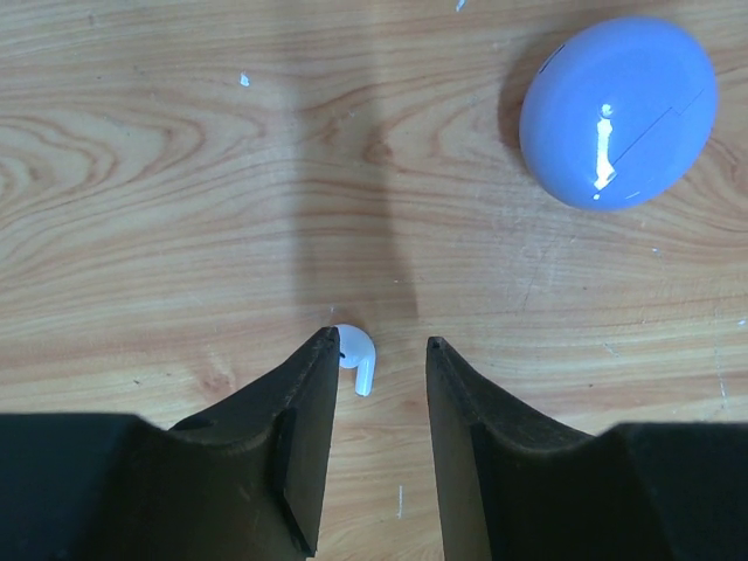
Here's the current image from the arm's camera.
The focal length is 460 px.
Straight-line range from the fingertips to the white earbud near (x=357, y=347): 2.1 centimetres.
